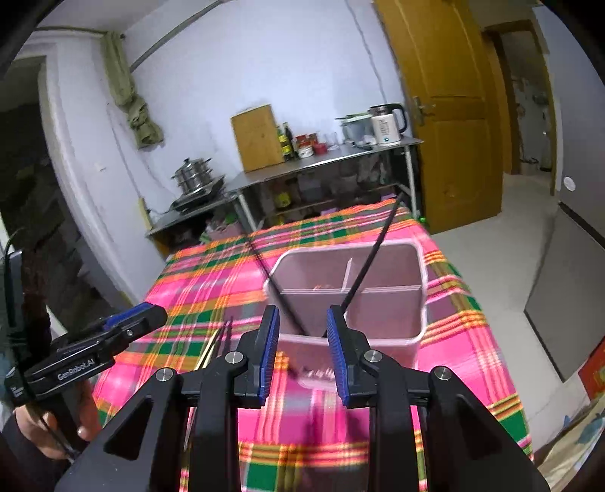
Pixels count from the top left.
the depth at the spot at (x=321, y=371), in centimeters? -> 22.9
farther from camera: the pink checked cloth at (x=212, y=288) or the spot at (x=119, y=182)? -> spot at (x=119, y=182)
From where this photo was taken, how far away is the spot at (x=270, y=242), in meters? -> 0.598
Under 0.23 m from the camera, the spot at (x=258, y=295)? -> no
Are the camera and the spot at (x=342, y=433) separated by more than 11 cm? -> yes
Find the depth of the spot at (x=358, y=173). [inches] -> 59.3
